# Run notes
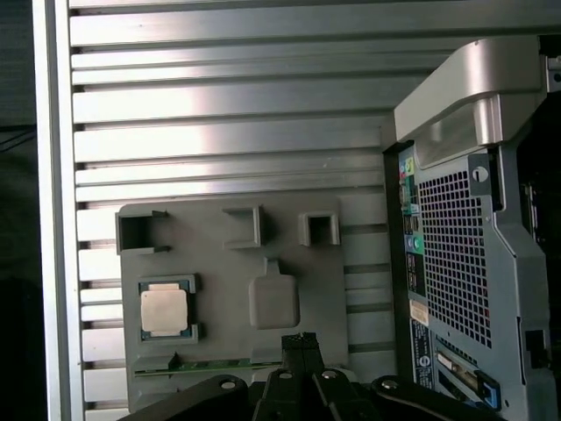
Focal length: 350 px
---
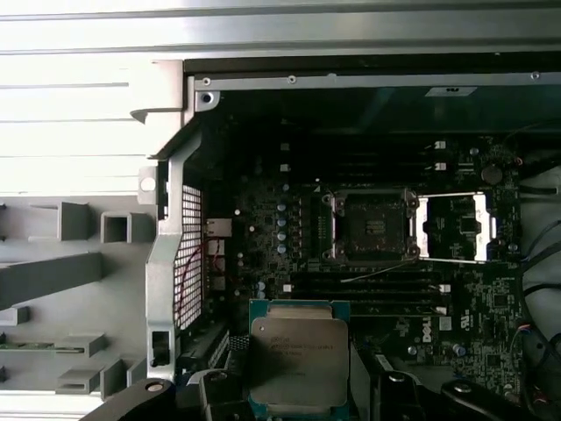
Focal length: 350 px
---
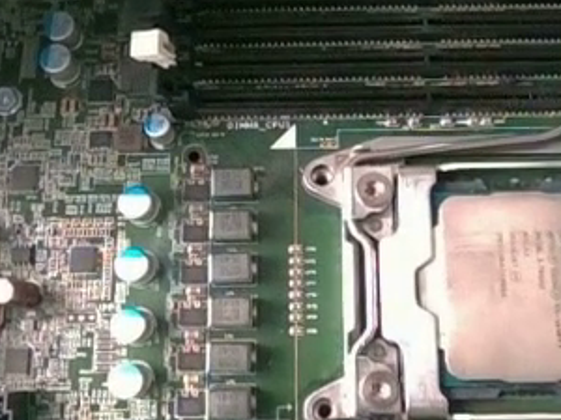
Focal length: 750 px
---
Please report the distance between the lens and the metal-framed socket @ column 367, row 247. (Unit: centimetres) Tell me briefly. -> Close to 17.6 cm.
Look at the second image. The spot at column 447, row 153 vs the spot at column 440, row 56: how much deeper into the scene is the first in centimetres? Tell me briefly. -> By about 14.7 cm.
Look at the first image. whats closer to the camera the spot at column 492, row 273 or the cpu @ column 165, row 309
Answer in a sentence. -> The spot at column 492, row 273 sits closer.
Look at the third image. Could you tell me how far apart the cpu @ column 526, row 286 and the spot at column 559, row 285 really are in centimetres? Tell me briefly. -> Looks like 0.8 cm.
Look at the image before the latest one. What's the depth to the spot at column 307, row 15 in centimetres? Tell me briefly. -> 37.3 cm.
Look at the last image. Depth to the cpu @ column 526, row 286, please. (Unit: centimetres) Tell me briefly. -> Depth: 16.9 cm.
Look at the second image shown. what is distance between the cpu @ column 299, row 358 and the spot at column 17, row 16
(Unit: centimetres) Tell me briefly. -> roughly 47.9 cm
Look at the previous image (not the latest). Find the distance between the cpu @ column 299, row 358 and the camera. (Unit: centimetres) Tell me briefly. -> 15.1 cm or so.
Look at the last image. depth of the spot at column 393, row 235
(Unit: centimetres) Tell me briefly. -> About 17.5 cm from the camera.
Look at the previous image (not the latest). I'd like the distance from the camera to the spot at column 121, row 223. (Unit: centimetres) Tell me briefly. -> 35.0 cm.
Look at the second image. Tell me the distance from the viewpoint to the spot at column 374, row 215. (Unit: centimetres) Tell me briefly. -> 34.1 cm, roughly.
